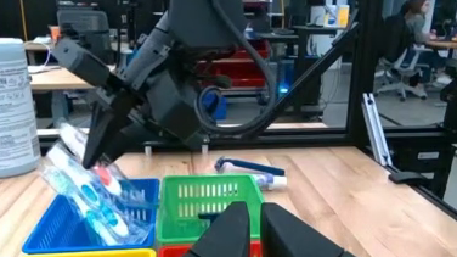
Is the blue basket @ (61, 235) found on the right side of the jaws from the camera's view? nope
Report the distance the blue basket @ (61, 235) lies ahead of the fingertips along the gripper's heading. 24.6 centimeters
